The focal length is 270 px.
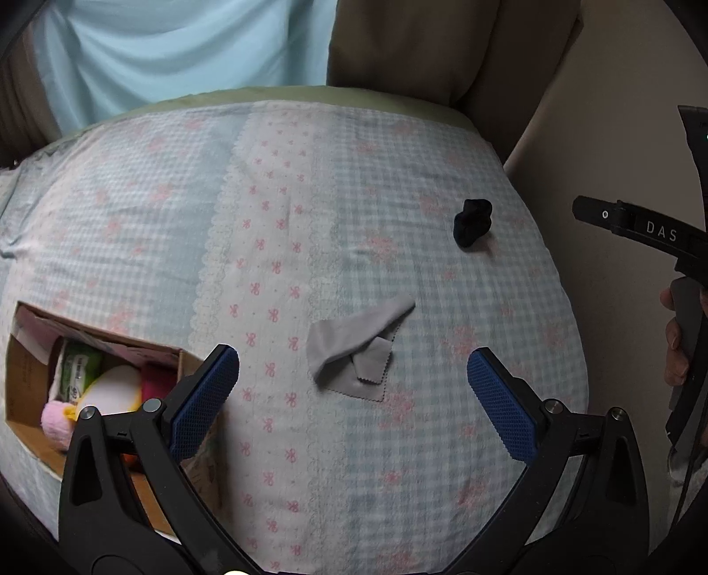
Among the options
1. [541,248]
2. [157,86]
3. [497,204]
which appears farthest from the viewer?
[157,86]

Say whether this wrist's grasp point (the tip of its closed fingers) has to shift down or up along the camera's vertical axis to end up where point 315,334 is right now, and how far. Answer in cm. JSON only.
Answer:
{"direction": "down", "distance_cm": 3.2}

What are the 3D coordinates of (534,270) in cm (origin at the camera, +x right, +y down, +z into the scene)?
(28.6, -0.1, 36.4)

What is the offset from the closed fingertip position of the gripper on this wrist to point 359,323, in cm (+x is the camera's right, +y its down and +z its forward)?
(0.6, 2.2, 16.2)

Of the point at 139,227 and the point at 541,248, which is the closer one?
the point at 139,227

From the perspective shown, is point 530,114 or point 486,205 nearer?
point 486,205

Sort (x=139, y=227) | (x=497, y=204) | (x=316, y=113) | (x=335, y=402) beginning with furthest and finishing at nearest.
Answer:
1. (x=316, y=113)
2. (x=497, y=204)
3. (x=139, y=227)
4. (x=335, y=402)

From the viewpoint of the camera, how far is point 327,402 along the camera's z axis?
0.841 feet

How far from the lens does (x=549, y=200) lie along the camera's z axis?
541mm

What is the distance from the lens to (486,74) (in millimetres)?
498

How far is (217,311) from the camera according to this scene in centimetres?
28.6

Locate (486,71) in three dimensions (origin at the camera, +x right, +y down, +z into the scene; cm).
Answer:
(33.8, -50.6, 49.1)

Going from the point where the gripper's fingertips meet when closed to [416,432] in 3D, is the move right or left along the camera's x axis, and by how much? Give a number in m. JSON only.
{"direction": "right", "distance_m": 0.066}

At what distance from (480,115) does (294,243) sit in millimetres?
637

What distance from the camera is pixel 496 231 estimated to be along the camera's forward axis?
1.291ft

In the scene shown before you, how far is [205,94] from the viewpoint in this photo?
508mm

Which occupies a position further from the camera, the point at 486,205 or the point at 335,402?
the point at 486,205

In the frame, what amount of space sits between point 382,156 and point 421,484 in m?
0.48

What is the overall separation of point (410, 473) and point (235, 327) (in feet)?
0.82

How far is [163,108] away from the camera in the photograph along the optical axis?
18.45 inches

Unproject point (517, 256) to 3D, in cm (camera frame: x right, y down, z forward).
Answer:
(26.0, -2.3, 37.6)

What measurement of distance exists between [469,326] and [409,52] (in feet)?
1.99

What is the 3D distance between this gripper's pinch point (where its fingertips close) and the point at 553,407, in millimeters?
95

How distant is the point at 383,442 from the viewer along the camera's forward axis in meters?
0.24

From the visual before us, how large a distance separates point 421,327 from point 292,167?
0.30 m

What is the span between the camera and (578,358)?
0.953 feet

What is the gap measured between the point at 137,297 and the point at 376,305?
1.024 ft
